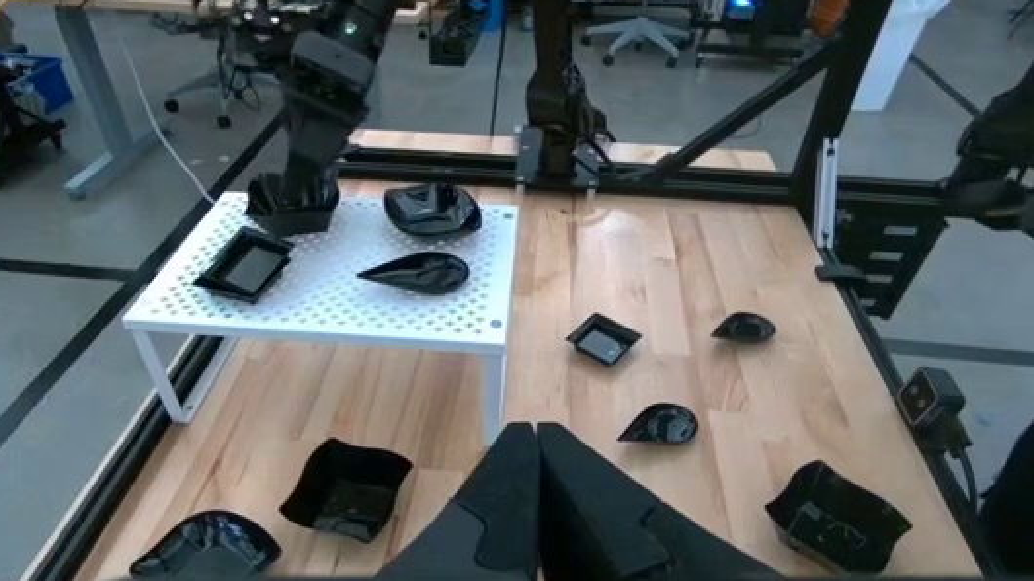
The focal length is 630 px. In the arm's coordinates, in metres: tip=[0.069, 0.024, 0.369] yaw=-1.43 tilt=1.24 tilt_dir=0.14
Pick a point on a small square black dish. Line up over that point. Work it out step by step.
Small square black dish: pixel (340, 503)
Going straight down, the gripper lands: below the picture
Gap right in the picture ≈ -0.125 m
Gap up in the picture ≈ 0.251 m
Picture right, in the arm's axes = (cos(yaw), sin(yaw)) = (cos(-1.43), sin(-1.43)) = (0.140, -0.990)
Picture up, in the arm's axes = (-sin(yaw), cos(yaw)) = (0.990, 0.140)
Move = gap right · picture right + gap up · picture up = -0.125 · (0.140, -0.990) + 0.251 · (0.990, 0.140) = (0.231, 0.159) m
Target = tip + move = (0.069, 0.024) + (0.231, 0.159) = (0.300, 0.183) m
Length of the move = √(0.231² + 0.159²) = 0.280 m
Lined up before the move (within 0.02 m)? 0.280 ≥ 0.02, so no
